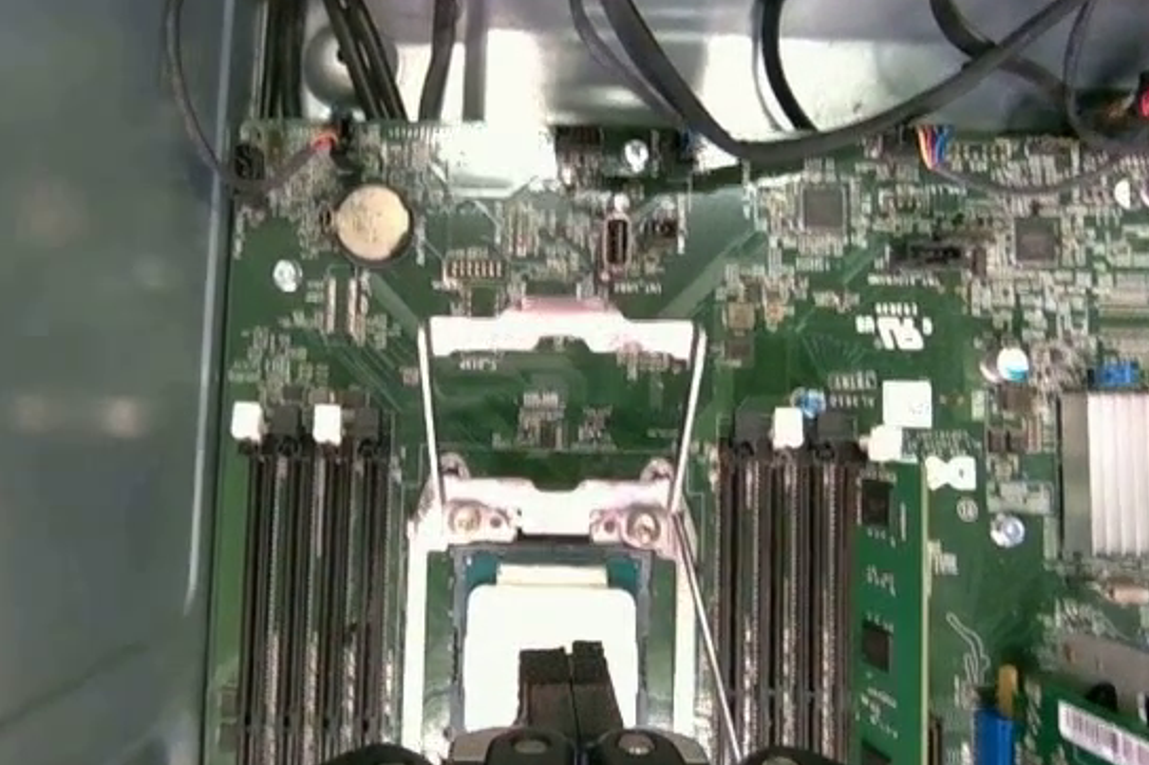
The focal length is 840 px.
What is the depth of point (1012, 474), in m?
0.222
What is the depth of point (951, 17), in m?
0.219
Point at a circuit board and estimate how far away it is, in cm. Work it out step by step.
Location: (829, 358)
Opposite edges: (219, 467), (1070, 470)
Apparent size = sqrt((1070 - 219)^2 + (470 - 467)^2) = 851 px
True size: about 22.6 cm
Depth = focal length * true size / apparent size = 840 * 22.6 / 851 = 22.3 cm
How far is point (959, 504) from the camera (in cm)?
22.1
